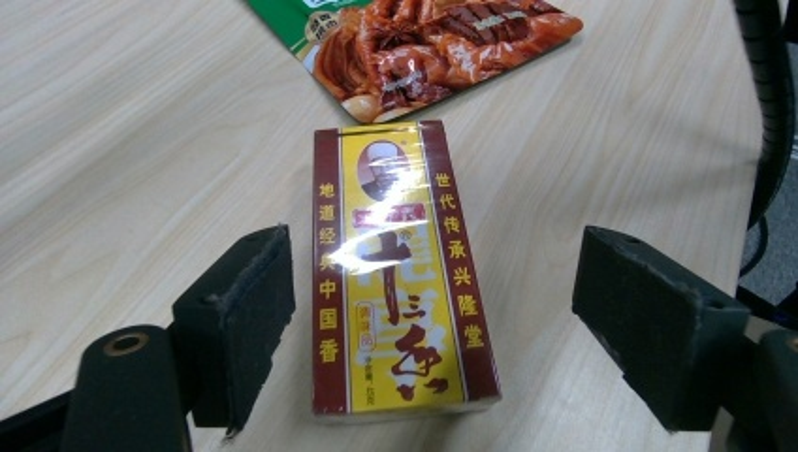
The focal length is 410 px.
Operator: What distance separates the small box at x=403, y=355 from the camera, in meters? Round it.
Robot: The camera depth at the small box at x=403, y=355 is 0.13 m.
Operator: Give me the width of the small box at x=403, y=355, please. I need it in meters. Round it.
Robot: To fit around the small box at x=403, y=355, the fingers should spread 0.06 m.
